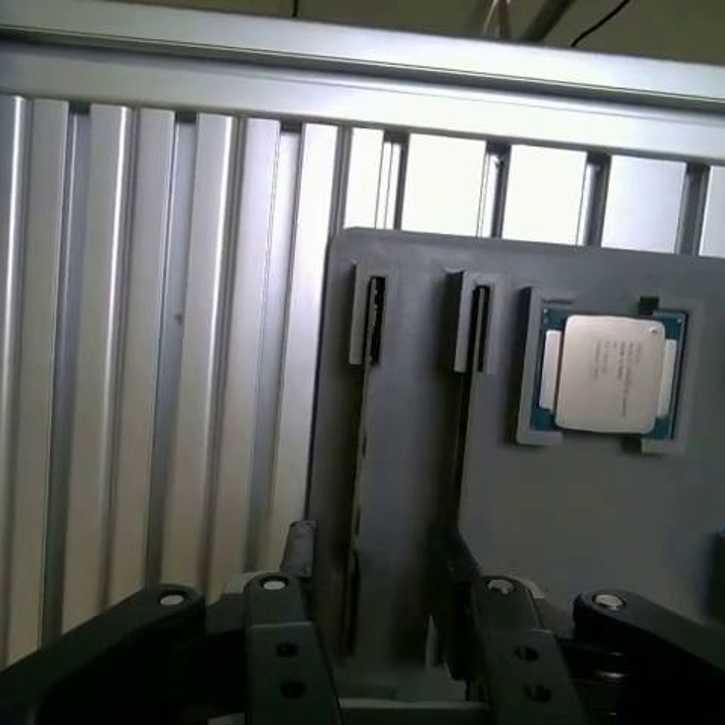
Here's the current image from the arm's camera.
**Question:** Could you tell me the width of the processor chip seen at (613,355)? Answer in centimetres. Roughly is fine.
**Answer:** 4 cm

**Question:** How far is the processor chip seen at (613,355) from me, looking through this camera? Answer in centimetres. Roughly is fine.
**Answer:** 21 cm

